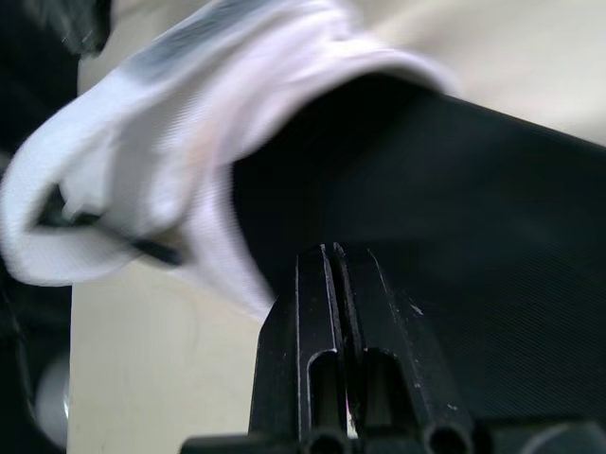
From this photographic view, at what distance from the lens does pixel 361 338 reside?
62 mm

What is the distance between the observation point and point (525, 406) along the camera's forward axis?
8.0 centimetres

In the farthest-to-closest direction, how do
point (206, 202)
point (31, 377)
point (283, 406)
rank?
point (31, 377)
point (206, 202)
point (283, 406)

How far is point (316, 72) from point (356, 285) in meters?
0.07

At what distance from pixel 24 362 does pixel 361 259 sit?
1.109 ft

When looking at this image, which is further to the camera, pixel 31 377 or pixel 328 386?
pixel 31 377

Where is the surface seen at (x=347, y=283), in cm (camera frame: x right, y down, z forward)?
(0.8, 1.1, 7.4)

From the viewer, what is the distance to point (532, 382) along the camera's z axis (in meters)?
0.08

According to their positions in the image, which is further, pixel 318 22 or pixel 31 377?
pixel 31 377

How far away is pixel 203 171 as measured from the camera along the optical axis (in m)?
0.10

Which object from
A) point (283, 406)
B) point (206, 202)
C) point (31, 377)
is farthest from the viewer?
point (31, 377)

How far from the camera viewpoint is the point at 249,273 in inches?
4.03

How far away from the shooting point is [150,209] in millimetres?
99

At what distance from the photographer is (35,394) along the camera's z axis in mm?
298

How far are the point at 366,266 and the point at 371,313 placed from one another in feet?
0.05

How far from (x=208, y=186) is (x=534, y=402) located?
3.64 inches

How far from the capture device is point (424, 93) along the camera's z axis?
0.385 ft

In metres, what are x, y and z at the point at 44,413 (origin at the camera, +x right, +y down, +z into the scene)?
(-0.211, 0.149, 0.293)

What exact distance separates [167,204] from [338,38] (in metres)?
0.07

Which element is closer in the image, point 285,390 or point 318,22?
point 285,390

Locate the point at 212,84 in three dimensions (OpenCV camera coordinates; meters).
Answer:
(-0.026, -0.041, 0.103)

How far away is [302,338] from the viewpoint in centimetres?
6.3
